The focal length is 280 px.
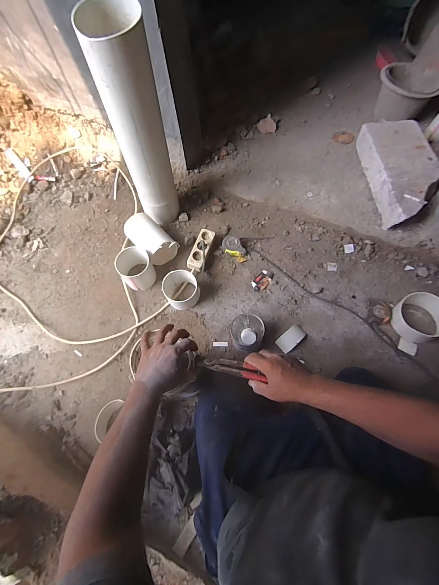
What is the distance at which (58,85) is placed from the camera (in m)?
1.116

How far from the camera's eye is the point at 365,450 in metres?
0.560

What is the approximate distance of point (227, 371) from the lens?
58.3cm

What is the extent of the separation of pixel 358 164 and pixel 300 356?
826 mm

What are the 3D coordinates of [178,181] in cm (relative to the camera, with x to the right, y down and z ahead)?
(-18.0, -48.6, 123.1)

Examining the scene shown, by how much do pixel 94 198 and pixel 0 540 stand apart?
1.157 meters

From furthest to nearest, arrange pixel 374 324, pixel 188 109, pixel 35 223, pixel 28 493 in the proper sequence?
pixel 35 223 → pixel 188 109 → pixel 374 324 → pixel 28 493

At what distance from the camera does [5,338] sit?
1000 millimetres

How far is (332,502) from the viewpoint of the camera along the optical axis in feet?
1.103

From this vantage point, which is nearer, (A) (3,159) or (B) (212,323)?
(B) (212,323)

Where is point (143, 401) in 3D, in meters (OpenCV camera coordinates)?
(-0.124, 0.179, 0.460)

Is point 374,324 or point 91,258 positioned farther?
point 91,258

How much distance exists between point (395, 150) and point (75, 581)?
1.327 metres

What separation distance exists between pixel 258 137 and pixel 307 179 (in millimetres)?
336

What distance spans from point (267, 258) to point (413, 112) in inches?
34.16

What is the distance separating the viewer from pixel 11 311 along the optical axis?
104.1 centimetres

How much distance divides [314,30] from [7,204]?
2.106 metres

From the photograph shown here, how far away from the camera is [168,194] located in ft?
3.429

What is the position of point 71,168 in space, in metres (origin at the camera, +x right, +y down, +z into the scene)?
(-0.702, -0.587, 1.336)

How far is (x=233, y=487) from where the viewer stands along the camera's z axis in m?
0.518

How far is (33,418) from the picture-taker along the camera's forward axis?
858 mm

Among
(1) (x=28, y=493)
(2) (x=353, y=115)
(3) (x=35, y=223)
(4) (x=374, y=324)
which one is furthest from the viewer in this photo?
(2) (x=353, y=115)

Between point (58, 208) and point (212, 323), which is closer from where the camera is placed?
point (212, 323)
